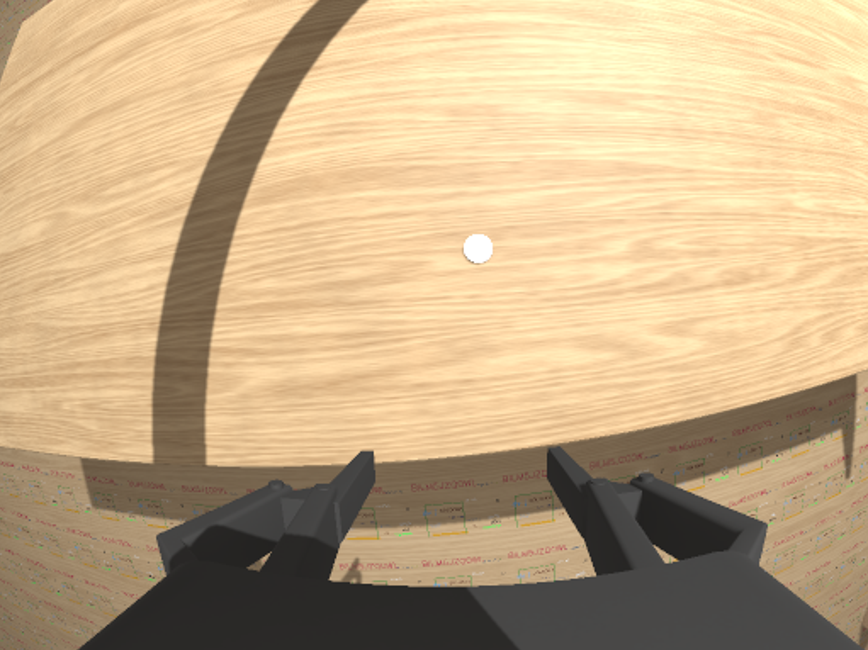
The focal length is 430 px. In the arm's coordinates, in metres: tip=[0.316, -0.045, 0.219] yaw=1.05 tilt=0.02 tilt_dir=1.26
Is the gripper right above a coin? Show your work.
Coin: at (478, 248)
Where the gripper would land: (454, 390)
Gap right in the image ≈ 0.023 m
Gap up in the image ≈ 0.121 m
Image right, in the arm's axes = (cos(yaw), sin(yaw)) = (cos(1.05), sin(1.05)) = (0.498, 0.867)
Image up, in the arm's axes = (-sin(yaw), cos(yaw)) = (-0.867, 0.498)
Move = gap right × image right + gap up × image up = 0.023 × (0.498, 0.867) + 0.121 × (-0.867, 0.498) = (-0.093, 0.080) m
New position = tip + move = (0.316, -0.045) + (-0.093, 0.080) = (0.223, 0.035) m
Distance to move = √((-0.093)² + 0.080²) = 0.123 m
Lined up (within 0.02 m)? 0.123 ≥ 0.02, so no
